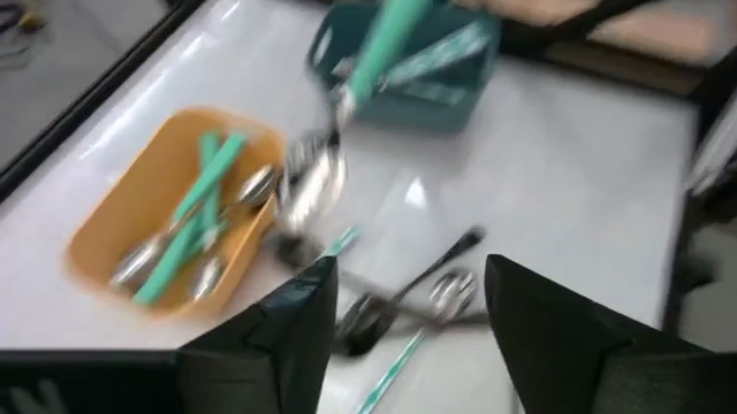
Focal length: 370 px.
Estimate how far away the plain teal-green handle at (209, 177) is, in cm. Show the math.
True size ≈ 10.9 cm
Opposite edges: (180, 218), (242, 134)
Size in the image = sqrt((242 - 180)^2 + (218 - 134)^2) = 104 px
Distance from the camera = focal length * true size / size in the image = 370 * 10.9 / 104 = 38.8 cm
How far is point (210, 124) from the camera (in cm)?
41.2
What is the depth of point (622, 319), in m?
0.067
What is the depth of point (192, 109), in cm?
39.8
